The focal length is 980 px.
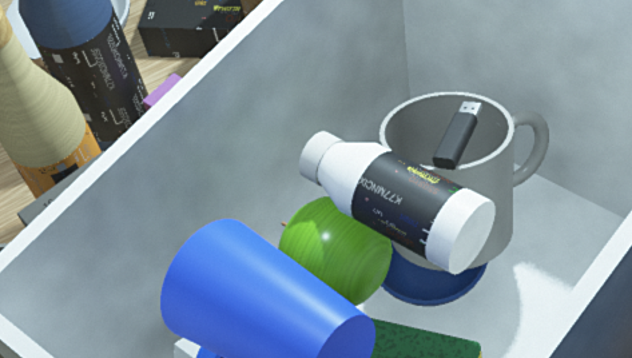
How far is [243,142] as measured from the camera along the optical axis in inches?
24.98

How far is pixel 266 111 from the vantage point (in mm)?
639

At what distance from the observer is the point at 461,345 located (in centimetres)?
57.6

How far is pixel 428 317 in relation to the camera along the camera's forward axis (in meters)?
0.70

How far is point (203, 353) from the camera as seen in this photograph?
544mm

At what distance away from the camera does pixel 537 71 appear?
67.4cm

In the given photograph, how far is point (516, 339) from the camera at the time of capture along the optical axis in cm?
68.1

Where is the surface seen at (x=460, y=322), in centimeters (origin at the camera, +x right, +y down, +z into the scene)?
(10.2, 10.1, 69.5)

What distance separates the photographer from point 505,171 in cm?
63.5

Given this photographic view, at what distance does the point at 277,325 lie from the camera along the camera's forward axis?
1.529 ft
